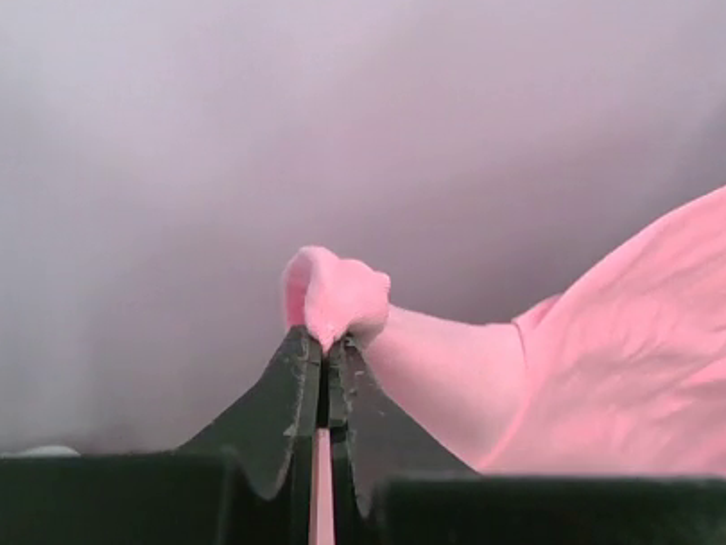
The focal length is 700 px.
**Depth reading at the surface at (131, 253) (millimeters)?**
511 mm

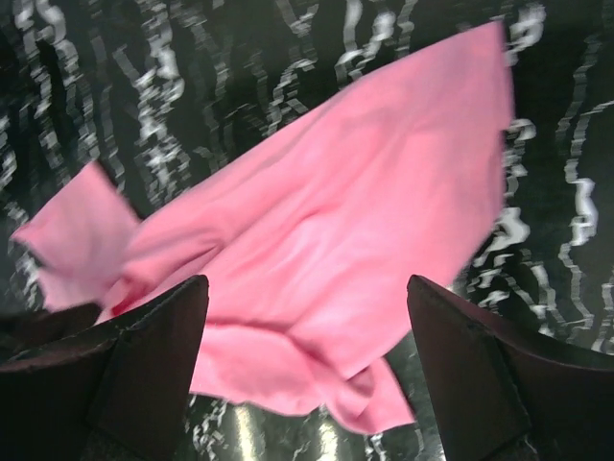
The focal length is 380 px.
**Depth reading at the surface at (10, 198) (millimeters)?**
510 mm

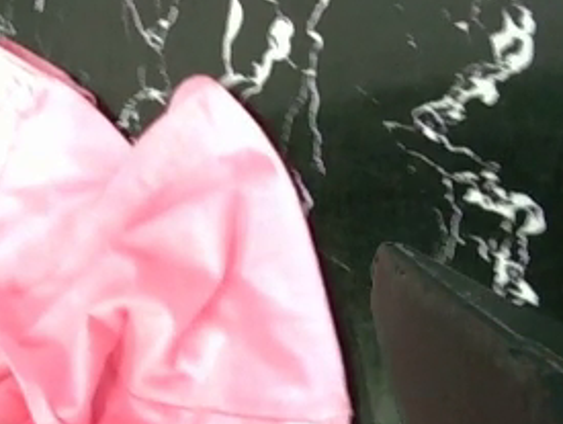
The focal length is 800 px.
**Depth reading at the surface at (486, 197) (millimeters)?**
351 mm

